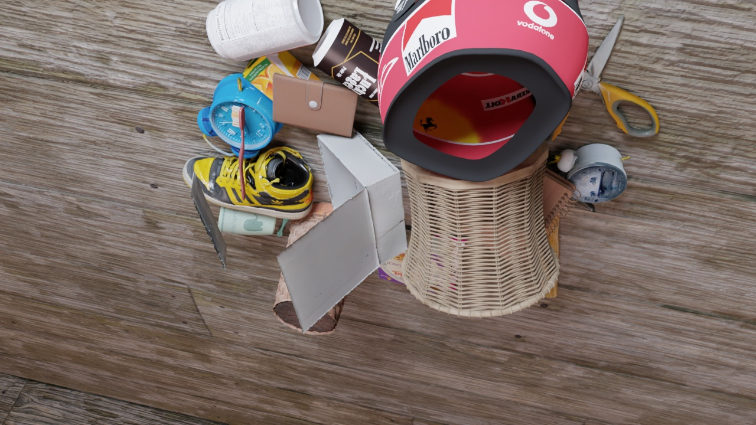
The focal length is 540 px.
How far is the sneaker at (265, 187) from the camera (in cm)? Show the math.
Edges: (183, 177), (313, 177)
Real size across the view ≈ 22.6 cm
Size in pixels = 313 − 183 = 130 px
Distance = focal length × real size ÷ size in pixels = 540 × 22.6 ÷ 130 = 93.9 cm
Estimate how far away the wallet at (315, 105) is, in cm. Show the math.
Edges: (272, 95), (355, 114)
Real size across the view ≈ 12.1 cm
Size in pixels = √((355 − 272)² + (114 − 95)²) = 85 px
Distance = focal length × real size ÷ size in pixels = 540 × 12.1 ÷ 85 = 76.9 cm
